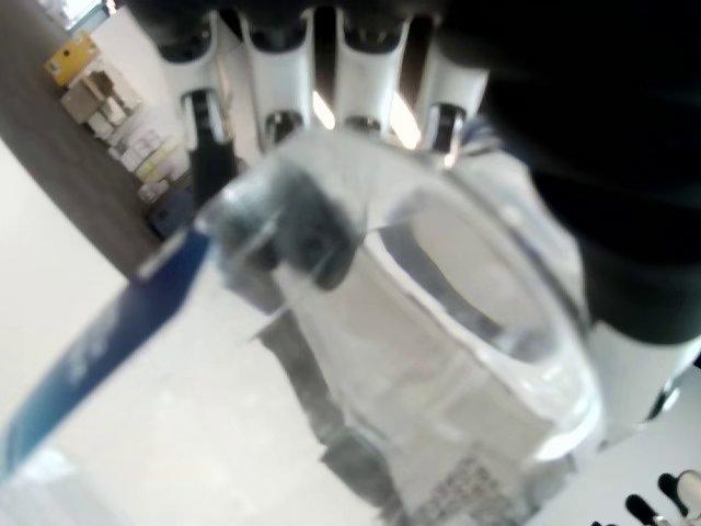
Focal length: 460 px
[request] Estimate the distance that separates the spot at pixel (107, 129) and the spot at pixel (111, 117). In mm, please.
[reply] 165 millimeters
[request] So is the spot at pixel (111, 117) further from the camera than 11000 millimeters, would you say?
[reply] no
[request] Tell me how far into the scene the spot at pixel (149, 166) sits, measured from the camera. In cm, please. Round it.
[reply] 554 centimeters
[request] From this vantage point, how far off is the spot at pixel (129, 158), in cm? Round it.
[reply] 550 centimeters
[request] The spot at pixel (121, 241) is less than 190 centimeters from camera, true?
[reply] no
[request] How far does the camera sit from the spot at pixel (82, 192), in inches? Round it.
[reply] 122 inches
